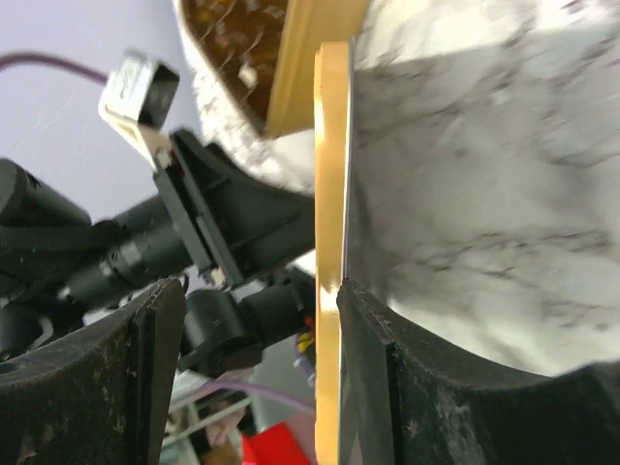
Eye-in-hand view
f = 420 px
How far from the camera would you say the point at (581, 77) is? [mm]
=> 181 mm
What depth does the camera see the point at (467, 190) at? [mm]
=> 248 mm
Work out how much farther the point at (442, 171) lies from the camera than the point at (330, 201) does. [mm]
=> 116 mm
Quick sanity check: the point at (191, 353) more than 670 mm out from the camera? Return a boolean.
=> false
